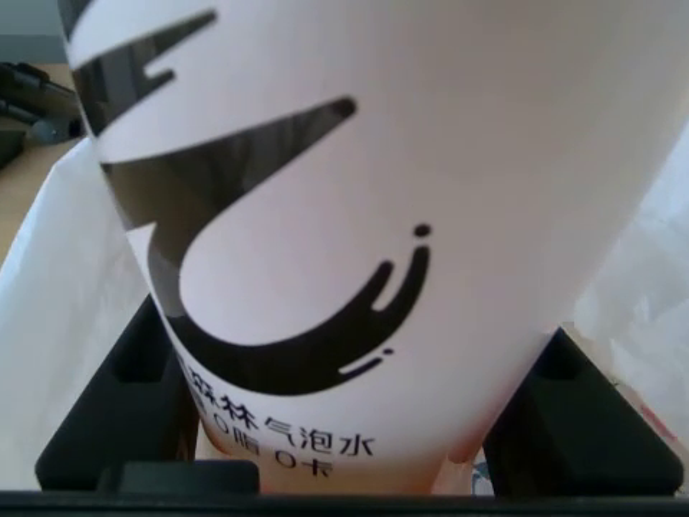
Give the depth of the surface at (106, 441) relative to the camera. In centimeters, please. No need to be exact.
Looks like 7 centimeters.

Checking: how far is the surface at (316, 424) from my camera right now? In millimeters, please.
Roughly 67 millimeters from the viewpoint.

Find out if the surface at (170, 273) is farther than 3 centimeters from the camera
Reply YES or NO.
YES.

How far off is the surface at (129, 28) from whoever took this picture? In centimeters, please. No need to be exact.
4 centimeters or so.

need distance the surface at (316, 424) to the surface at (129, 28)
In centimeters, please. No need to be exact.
I get 5 centimeters.

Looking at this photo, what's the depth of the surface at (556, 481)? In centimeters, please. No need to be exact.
That's 7 centimeters.

